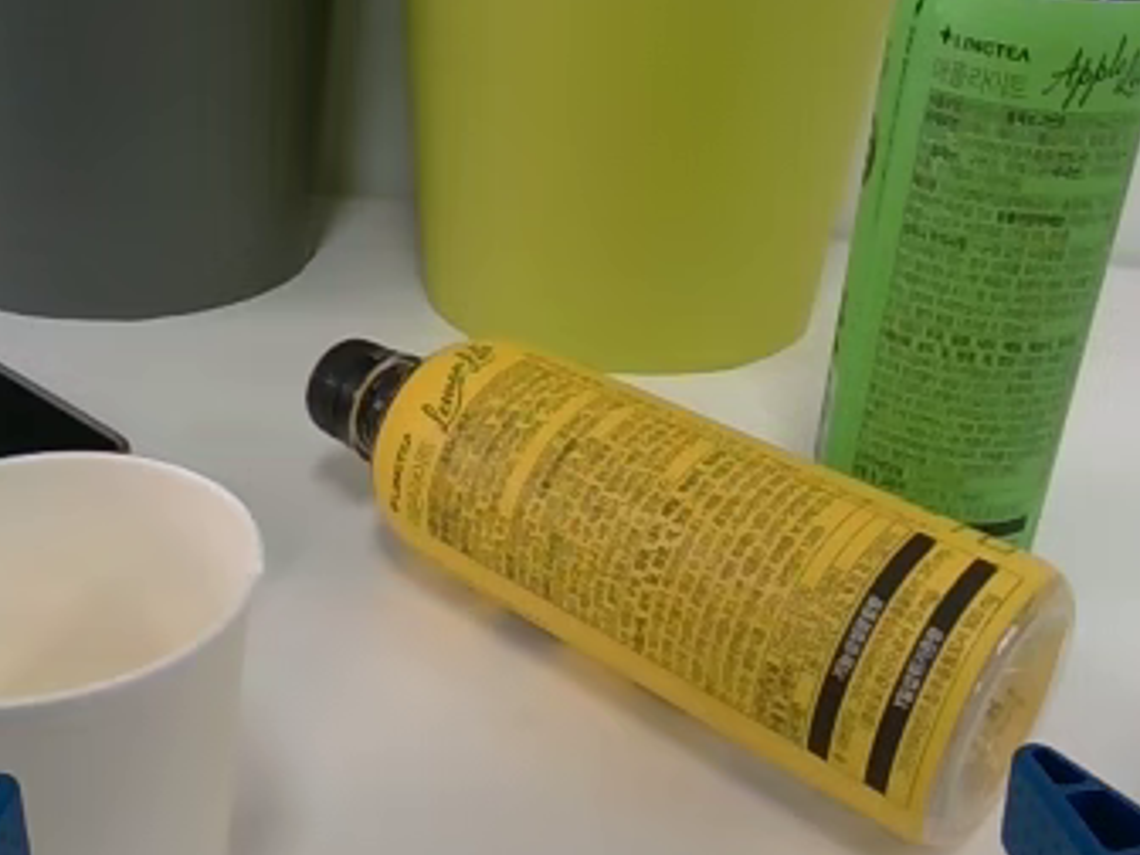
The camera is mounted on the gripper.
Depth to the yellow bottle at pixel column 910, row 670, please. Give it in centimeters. 25.2 cm
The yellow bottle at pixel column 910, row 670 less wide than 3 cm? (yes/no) no
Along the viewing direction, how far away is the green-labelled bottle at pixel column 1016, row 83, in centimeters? 29.5 cm
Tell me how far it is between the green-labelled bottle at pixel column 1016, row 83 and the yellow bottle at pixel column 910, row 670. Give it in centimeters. 13.4 cm
